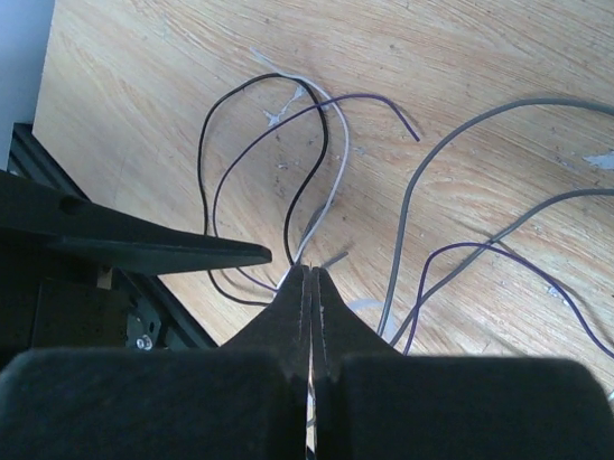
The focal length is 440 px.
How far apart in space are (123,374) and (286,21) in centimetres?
30.4

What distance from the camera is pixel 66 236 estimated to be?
0.17m

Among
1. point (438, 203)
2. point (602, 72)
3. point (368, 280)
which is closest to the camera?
point (602, 72)

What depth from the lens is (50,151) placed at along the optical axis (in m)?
0.55

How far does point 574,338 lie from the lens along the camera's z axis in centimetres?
19.8

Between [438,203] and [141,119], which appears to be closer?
[438,203]

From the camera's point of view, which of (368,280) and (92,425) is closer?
(92,425)

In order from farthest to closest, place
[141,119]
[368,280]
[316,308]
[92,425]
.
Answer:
[141,119] > [368,280] > [316,308] > [92,425]

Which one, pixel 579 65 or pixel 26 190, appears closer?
pixel 26 190

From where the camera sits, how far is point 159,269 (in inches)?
8.02

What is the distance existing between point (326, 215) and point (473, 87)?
0.12m

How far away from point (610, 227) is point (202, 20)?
320mm

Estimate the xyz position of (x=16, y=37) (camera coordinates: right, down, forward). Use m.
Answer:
(-0.366, -0.243, 0.559)

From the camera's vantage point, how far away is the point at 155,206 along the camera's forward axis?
410mm

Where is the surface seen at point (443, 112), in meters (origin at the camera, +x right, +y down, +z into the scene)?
(0.073, -0.063, 0.231)

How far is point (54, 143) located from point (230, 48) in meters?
0.33

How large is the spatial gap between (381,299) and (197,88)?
0.23 m

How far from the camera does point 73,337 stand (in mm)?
192

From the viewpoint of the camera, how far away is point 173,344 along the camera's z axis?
1.313 ft

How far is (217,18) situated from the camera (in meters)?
0.34

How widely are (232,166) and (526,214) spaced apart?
215 mm

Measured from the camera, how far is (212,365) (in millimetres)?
38

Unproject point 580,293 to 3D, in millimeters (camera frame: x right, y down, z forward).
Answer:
(125, 29, 196)
